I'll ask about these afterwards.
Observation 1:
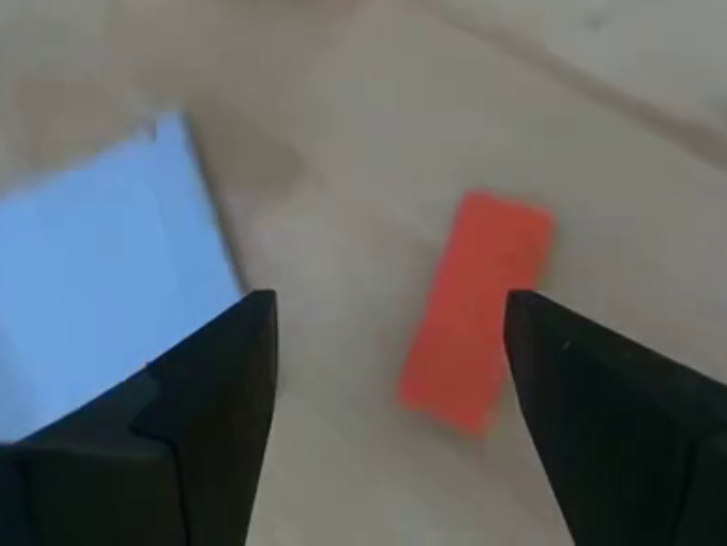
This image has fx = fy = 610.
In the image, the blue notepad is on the left.
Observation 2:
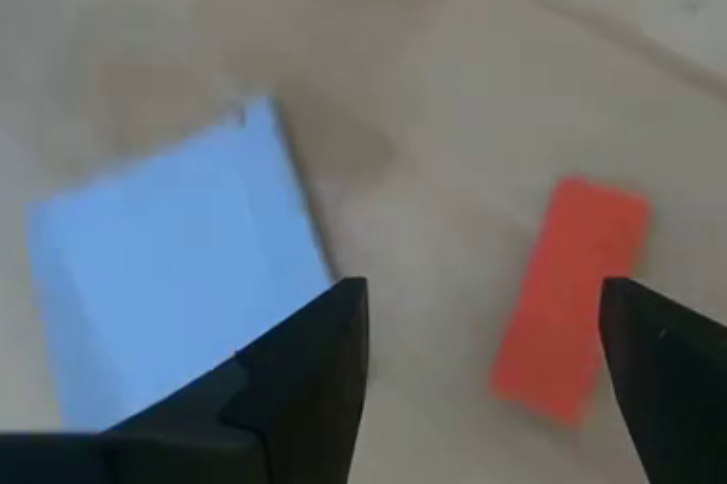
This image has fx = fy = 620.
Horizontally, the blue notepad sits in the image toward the left.
